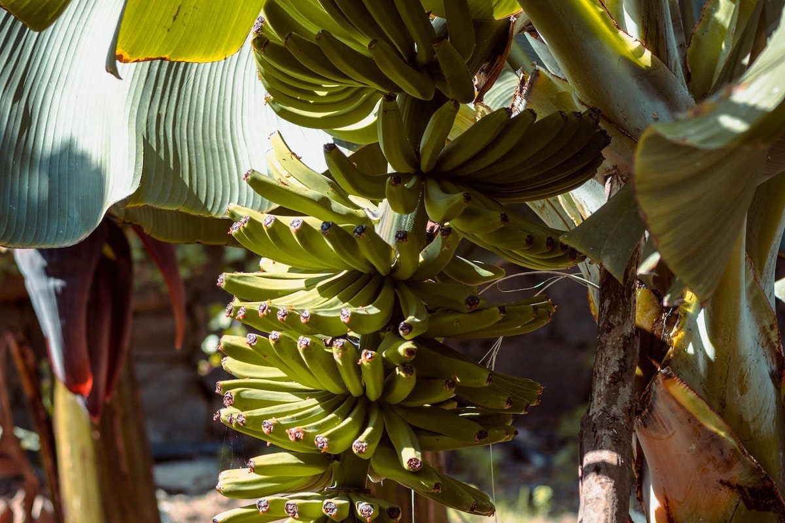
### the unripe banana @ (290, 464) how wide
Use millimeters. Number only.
28

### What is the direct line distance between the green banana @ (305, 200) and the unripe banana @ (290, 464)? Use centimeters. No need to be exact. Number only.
32

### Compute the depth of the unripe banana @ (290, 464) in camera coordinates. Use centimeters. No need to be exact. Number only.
132

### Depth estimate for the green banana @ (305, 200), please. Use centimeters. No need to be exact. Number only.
134

